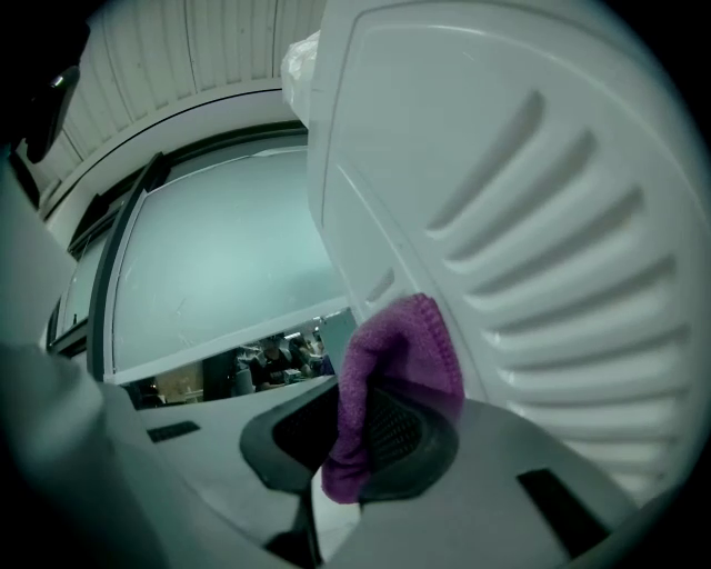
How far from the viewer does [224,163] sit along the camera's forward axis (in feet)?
2.640

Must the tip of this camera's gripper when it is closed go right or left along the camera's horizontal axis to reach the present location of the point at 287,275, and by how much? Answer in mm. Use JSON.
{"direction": "left", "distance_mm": 258}

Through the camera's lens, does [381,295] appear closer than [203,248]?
Yes

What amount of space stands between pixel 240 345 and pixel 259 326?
0.092 meters

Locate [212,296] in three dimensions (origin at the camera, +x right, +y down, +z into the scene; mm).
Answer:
(-541, 31, 516)

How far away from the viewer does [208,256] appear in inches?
22.25

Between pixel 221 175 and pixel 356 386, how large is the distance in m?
1.320

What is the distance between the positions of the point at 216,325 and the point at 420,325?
2.221 ft

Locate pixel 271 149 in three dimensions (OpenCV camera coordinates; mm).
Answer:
(-610, -996, 922)

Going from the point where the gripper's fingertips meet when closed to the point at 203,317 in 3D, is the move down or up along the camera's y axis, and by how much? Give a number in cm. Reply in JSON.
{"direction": "down", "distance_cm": 5.4}

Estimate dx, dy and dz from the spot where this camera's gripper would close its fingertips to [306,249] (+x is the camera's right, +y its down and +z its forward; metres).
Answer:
(-0.203, -0.213, 0.564)

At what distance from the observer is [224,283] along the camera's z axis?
544 millimetres

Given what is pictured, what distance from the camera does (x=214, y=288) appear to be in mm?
529

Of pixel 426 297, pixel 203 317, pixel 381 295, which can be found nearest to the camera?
pixel 426 297

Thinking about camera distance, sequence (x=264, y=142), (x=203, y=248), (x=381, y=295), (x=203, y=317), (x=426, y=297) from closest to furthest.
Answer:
1. (x=426, y=297)
2. (x=381, y=295)
3. (x=203, y=317)
4. (x=203, y=248)
5. (x=264, y=142)

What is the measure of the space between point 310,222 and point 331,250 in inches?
25.81

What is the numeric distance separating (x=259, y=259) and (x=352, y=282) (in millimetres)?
619

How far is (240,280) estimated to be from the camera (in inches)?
22.16

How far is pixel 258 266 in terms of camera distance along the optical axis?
0.599 metres

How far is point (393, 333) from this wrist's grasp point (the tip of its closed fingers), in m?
0.044

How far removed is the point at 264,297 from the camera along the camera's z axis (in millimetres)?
561

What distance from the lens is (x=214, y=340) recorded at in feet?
1.510

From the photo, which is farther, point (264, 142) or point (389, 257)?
point (264, 142)

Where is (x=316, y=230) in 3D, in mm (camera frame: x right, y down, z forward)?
(-182, -257, 717)

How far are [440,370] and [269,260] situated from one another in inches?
26.99

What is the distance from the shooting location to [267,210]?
71.0cm

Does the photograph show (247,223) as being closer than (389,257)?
No
